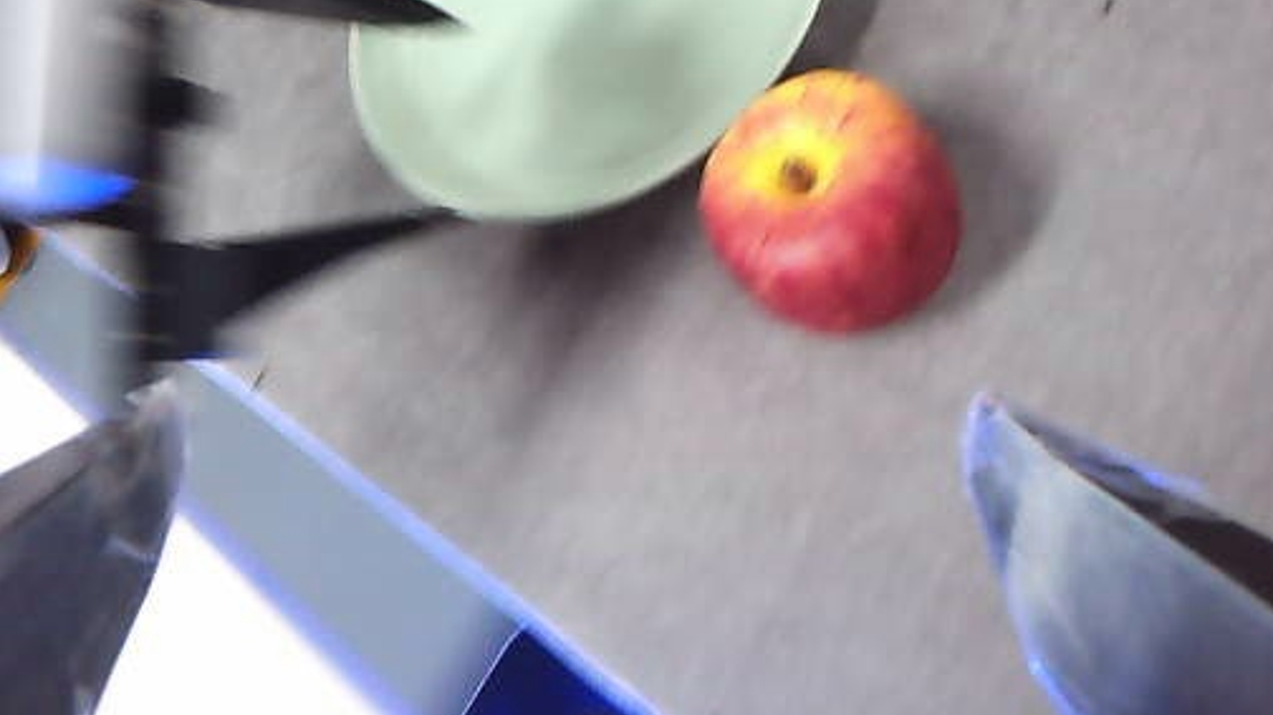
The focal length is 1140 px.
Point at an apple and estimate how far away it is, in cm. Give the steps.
Position in the image: (829, 208)
Endpoints: (745, 114), (927, 297)
Span in pixels = √((927 − 745)² + (297 − 114)²) = 258 px
Physical span ≈ 7.3 cm
Depth = focal length × physical span / span in pixels = 1140 × 7.3 / 258 = 32.3 cm
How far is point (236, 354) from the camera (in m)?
0.459
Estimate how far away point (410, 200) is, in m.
0.452
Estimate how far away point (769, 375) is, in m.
0.362
